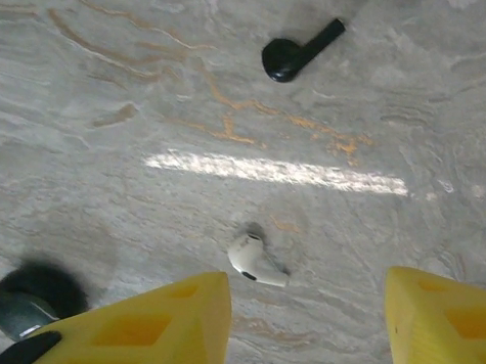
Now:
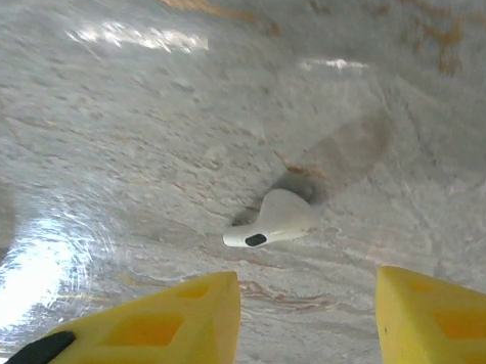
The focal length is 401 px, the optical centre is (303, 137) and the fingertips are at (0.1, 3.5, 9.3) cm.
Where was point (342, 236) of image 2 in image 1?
[315, 277]
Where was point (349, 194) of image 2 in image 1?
[314, 244]
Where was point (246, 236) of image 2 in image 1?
[245, 274]
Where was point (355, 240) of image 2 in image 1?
[324, 281]
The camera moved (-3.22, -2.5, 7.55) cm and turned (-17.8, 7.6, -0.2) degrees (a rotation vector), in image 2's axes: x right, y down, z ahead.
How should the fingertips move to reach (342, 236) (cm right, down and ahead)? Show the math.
Same point in image 1: (315, 277)
Lens distortion: small
Corrected for the turn = (315, 277) rotated by (17.8, -7.6, 0.2) degrees = (262, 147)
Disparity in y = 147 - 236 = -89 px
Pixels from centre = 147 - 137 = 10 px
Depth = (focal length · move down - pixels from centre · move ahead) / disparity = (401 · (-2.5) - 10 · 7.55) / (-89) = (-1002.5 - 75.5) / (-89) = -1078 / (-89) = 12.1 cm
Right of the camera = (x - centre x) · depth / focal length = (342 - 303) · 12.1 / 401 = 1.2 cm
Down from the camera = (y - centre y) · depth / focal length = (236 - 137) · 12.1 / 401 = 3.0 cm
Offset = (right, down, depth) - fingertips = (1.2, 3.0, 12.1) - (0.1, 3.5, 9.3) = (1.1, -0.5, 2.8) cm
Would closing now pinch that exact spot? no
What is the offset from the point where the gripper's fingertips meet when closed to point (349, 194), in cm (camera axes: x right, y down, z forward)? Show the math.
Same point in image 1: (314, 244)
Lens distortion: small
Corrected for the turn = (314, 244) rotated by (17.8, -7.6, 0.2) degrees = (261, 117)
Disparity in x = 261 - 349 = -88 px
Pixels from centre = 261 - 303 = -42 px
Depth = (focal length · move right - pixels from centre · move ahead) / disparity = (401 · (-3.22) - (-42) · 7.55) / (-88) = (-1291.22 - (-317.1)) / (-88) = -974.12 / (-88) = 11.1 cm
Right of the camera = (x - centre x) · depth / focal length = (349 - 303) · 11.1 / 401 = 1.3 cm
Down from the camera = (y - centre y) · depth / focal length = (194 - 137) · 11.1 / 401 = 1.6 cm
Offset = (right, down, depth) - fingertips = (1.3, 1.6, 11.1) - (0.1, 3.5, 9.3) = (1.2, -1.9, 1.8) cm
Would closing now pinch that exact spot? no
